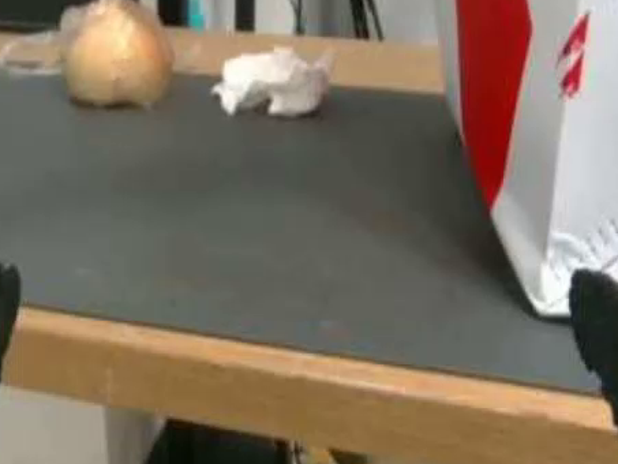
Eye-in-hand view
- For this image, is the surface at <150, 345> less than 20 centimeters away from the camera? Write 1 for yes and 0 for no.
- 0
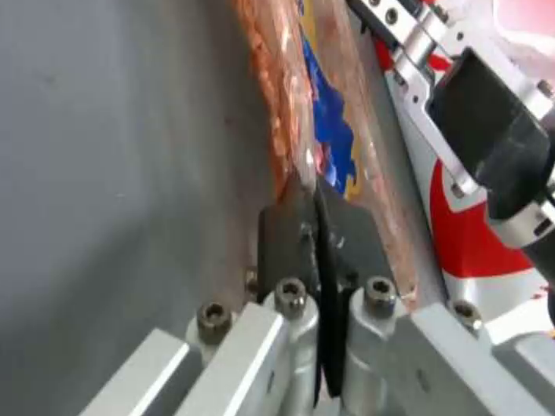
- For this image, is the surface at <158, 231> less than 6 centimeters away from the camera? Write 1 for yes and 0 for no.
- 0
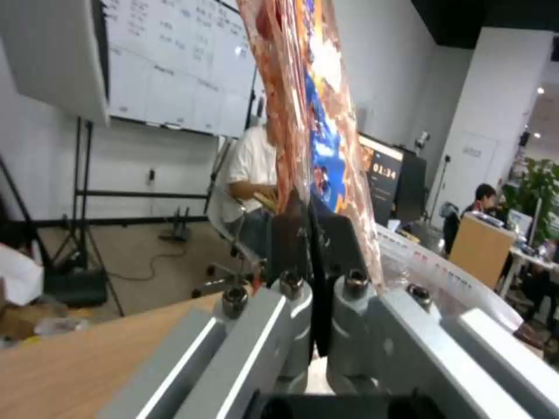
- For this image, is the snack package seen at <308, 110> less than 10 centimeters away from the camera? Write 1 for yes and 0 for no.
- 0
